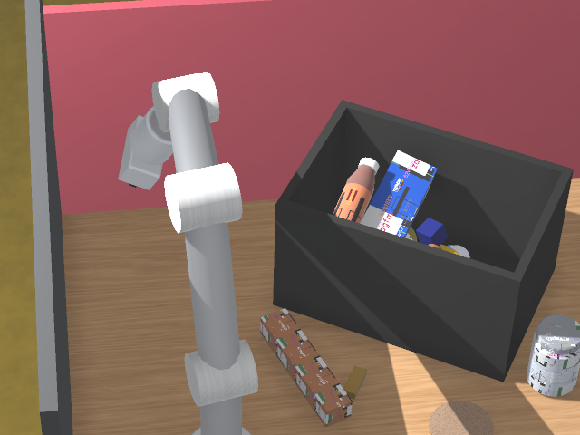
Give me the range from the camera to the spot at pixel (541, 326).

That's 2.61 metres.

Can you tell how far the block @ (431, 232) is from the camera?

About 2.67 metres.

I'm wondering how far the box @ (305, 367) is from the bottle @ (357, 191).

Roughly 0.27 metres in a straight line.

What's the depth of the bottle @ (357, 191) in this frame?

Looks like 2.67 metres.

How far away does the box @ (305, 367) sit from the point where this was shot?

Its depth is about 2.64 metres.

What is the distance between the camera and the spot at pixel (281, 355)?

That's 2.68 metres.

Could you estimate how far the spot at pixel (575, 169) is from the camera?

Depth: 3.29 metres.

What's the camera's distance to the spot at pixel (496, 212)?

About 2.80 metres from the camera.

